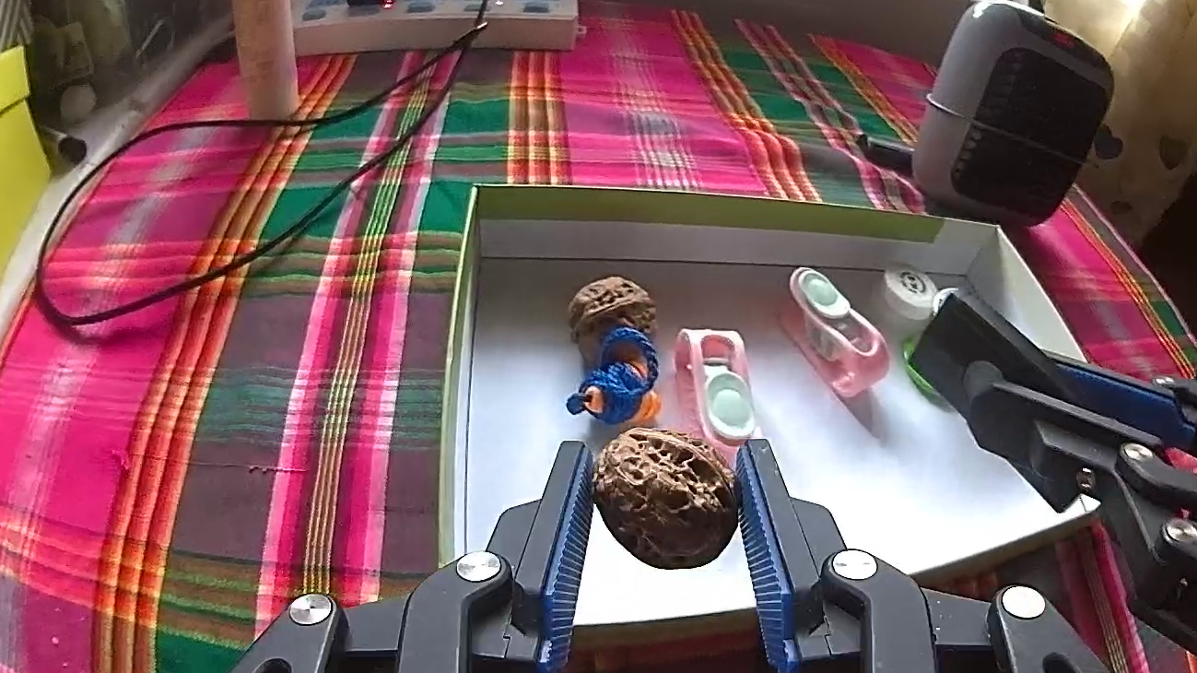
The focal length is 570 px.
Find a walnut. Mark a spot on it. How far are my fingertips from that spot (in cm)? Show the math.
Where the fingertips would meet: pixel (662, 459), depth ≈ 13.1 cm
Walnut: pixel (665, 490), depth ≈ 10.1 cm
Forward = object depth - fingertip depth = 10.1 - 13.1 = -3.0 cm
Right of the fingertips ≈ 0.1 cm
Down from the fingertips ≈ -0.2 cm
Total distance = √(forward² + right² + down²) = √((-3.0)² + 0.1² + (-0.2)²) = 3.0 cm
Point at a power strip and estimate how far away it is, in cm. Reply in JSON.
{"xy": [430, 16], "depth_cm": 32.3}
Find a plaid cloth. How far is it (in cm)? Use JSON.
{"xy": [318, 353], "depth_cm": 17.3}
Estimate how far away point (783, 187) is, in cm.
28.9
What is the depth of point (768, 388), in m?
0.197
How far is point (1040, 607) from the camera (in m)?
0.061
